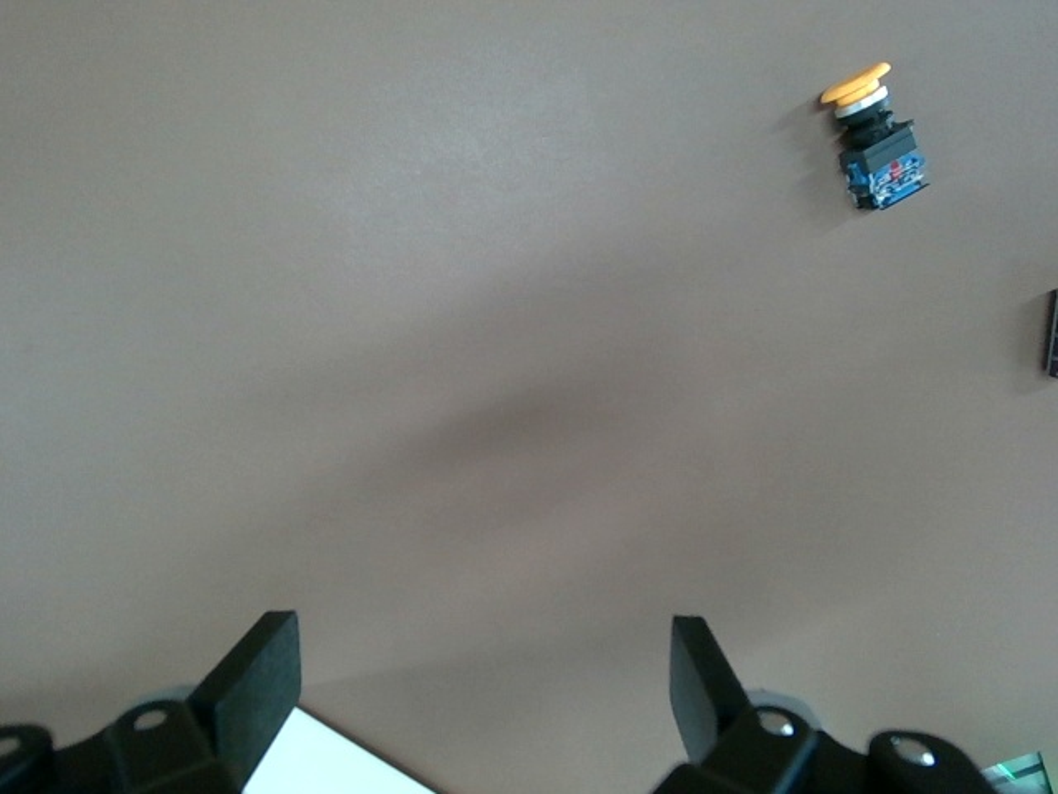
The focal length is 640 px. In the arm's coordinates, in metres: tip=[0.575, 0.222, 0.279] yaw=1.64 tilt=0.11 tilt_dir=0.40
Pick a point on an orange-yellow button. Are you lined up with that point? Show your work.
Orange-yellow button: pixel (872, 133)
Spot straight below the gripper: (498, 395)
Gap right in the image ≈ 0.232 m
Gap up in the image ≈ 0.164 m
Image right, in the arm's axes = (cos(yaw), sin(yaw)) = (cos(1.64), sin(1.64)) = (-0.069, 0.998)
Image up, in the arm's axes = (-sin(yaw), cos(yaw)) = (-0.998, -0.069)
Move = gap right · image right + gap up · image up = 0.232 · (-0.069, 0.998) + 0.164 · (-0.998, -0.069) = (-0.180, 0.220) m
Goal = tip + move = (0.575, 0.222) + (-0.180, 0.220) = (0.395, 0.442) m
Distance to move = √((-0.180)² + 0.220²) = 0.284 m
Lined up (within 0.02 m)? 0.284 ≥ 0.02, so no
